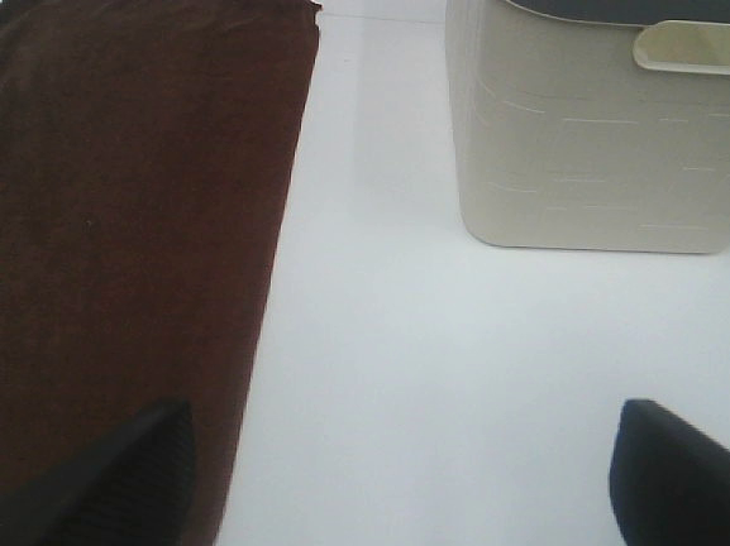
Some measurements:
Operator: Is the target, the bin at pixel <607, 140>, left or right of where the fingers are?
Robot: Right
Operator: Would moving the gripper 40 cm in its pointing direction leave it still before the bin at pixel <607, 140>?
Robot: Nope
